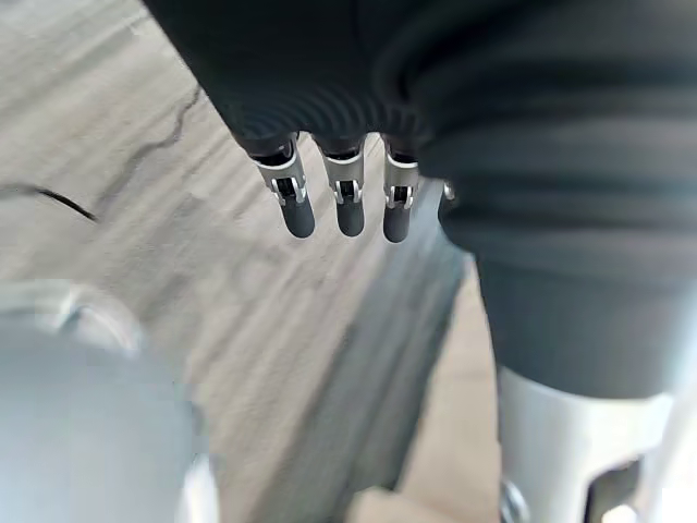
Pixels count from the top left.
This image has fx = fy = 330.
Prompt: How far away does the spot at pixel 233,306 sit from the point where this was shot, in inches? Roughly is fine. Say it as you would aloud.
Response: Twenty-four inches.

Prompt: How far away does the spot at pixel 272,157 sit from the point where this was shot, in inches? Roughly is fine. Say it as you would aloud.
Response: Five inches.

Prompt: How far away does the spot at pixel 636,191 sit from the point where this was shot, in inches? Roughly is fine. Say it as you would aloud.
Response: Two inches.

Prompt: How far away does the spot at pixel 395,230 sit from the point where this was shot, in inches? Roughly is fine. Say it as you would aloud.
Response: Seven inches.

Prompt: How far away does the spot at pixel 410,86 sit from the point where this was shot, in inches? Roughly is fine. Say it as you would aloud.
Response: Two inches.

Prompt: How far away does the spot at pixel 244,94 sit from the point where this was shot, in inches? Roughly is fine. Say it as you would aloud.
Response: Three inches.

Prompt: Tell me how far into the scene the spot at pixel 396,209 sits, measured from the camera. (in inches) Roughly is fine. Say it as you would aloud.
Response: Seven inches.

